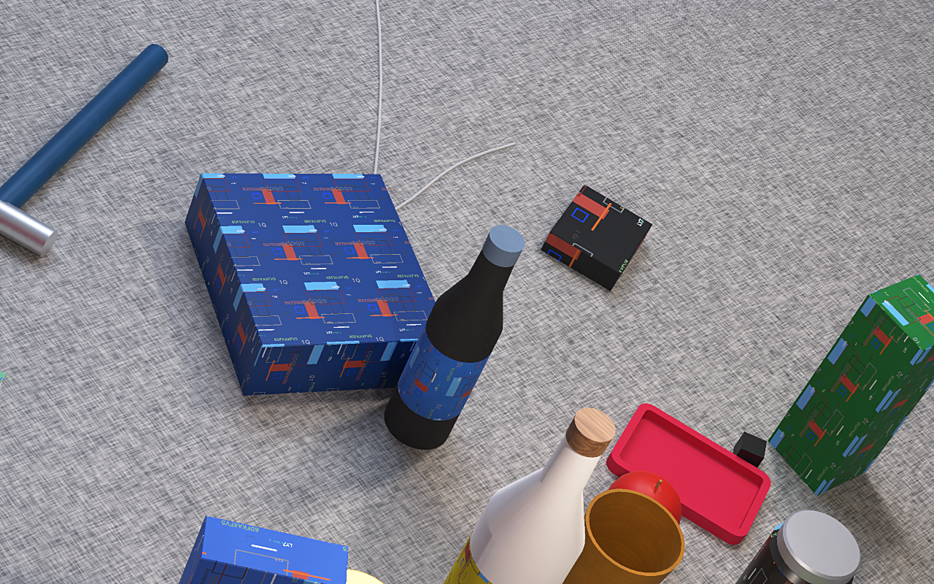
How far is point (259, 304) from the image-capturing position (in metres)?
1.640

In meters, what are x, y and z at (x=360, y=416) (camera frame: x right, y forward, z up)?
(-0.092, 1.679, -0.107)

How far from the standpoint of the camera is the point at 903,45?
7.915 feet

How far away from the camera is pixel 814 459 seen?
1.790 metres

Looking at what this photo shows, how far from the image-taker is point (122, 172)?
1.789 meters

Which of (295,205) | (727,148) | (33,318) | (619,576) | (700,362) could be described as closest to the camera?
(619,576)

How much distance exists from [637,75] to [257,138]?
1.628ft

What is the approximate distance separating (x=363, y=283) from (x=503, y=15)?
1.872 feet

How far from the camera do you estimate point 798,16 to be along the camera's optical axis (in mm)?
2377

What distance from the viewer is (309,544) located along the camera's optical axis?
1322 mm

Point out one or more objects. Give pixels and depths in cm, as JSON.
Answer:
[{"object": "box", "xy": [596, 237], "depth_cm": 191.1}]

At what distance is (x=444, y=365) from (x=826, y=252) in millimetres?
618

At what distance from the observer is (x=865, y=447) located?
5.842 feet

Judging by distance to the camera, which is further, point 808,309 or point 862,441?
point 808,309

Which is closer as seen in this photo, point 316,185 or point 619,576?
point 619,576

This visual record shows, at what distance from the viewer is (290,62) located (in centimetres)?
198.3

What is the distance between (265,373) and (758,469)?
1.535 feet

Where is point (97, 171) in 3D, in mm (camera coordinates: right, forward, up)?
(-338, 1779, 110)
